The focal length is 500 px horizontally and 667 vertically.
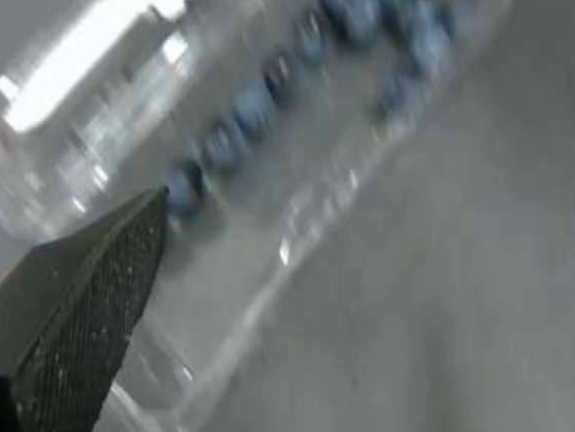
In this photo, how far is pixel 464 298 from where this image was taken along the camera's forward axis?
19.0cm

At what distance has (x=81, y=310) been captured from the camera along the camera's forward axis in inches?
3.38

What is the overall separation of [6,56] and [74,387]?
280mm

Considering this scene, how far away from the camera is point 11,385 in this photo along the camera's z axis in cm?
7.0

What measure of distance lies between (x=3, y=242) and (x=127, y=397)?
3.85 inches

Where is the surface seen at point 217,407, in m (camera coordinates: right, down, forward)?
(-0.026, 0.055, 0.194)

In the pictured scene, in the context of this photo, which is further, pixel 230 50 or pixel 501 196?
pixel 230 50

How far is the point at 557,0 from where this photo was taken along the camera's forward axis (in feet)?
0.78

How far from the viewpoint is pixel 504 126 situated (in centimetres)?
21.5

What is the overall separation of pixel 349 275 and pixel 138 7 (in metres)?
0.15

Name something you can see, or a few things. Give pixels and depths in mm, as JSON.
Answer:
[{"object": "white label", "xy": [115, 21], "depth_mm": 257}]

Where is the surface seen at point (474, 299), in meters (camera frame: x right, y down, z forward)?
(0.073, 0.024, 0.188)

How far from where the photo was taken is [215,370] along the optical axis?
200mm

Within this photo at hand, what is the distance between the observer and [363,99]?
23.6cm

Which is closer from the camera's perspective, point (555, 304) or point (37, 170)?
point (555, 304)

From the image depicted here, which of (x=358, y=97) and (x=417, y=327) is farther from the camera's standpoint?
(x=358, y=97)

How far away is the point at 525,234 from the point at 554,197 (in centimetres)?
1.9

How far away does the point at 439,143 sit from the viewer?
21.9 centimetres
